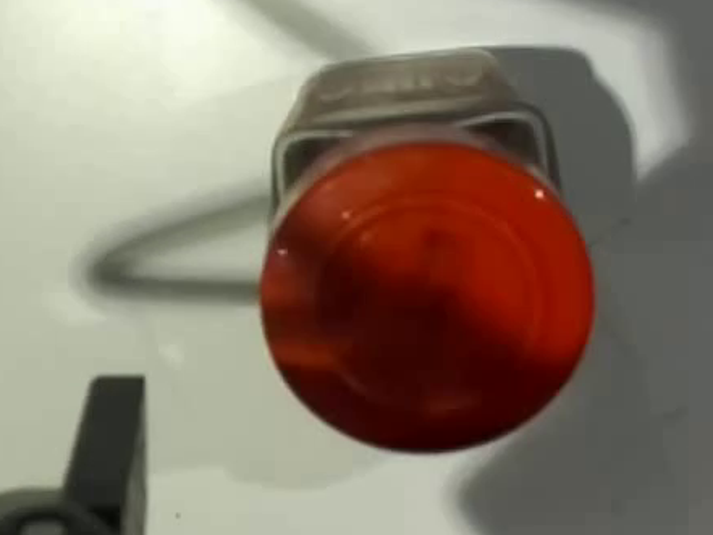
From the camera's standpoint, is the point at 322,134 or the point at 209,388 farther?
the point at 209,388

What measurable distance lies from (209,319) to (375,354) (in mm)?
121

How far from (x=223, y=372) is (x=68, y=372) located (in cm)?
3.8

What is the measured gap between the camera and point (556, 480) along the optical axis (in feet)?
0.932

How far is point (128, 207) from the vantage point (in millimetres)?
269

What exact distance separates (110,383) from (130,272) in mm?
125

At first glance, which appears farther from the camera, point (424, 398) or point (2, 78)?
point (2, 78)

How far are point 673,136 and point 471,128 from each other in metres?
0.098

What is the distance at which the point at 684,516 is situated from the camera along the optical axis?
286 mm

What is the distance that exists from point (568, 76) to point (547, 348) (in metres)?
0.112

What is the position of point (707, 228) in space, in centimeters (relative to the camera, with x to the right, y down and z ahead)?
(7.5, -0.8, 26.6)

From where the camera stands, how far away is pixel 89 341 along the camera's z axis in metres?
0.279

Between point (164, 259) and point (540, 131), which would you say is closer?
point (540, 131)

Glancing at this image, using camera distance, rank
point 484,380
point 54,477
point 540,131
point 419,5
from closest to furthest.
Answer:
point 484,380
point 540,131
point 419,5
point 54,477

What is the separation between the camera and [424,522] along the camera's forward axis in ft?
0.948

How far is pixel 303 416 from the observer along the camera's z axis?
28.2cm

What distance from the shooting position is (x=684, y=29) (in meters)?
0.254

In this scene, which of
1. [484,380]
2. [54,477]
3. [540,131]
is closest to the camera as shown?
[484,380]

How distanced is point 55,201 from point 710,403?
15.6 cm

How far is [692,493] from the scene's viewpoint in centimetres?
28.4

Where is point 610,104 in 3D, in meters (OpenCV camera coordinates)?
(0.053, -0.035, 0.259)

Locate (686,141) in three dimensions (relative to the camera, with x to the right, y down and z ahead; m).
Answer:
(0.069, -0.027, 0.261)

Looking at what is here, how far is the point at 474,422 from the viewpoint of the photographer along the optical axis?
0.164 meters
